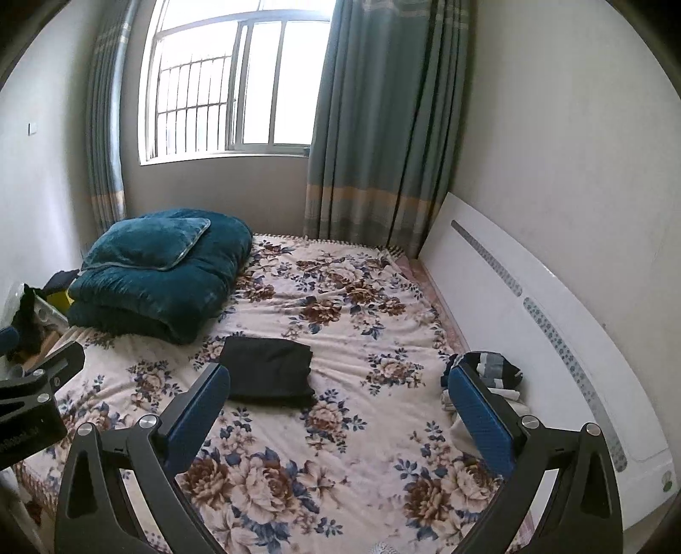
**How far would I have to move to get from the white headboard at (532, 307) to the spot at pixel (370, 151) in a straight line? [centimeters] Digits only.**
119

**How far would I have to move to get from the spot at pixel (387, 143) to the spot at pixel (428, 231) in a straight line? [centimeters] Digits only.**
64

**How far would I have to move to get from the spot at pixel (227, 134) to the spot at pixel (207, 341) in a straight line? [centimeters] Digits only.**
148

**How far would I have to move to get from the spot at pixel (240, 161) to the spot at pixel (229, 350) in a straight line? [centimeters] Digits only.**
128

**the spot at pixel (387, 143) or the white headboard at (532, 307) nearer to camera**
white headboard at (532, 307)

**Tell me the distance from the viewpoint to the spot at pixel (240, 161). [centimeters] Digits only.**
150

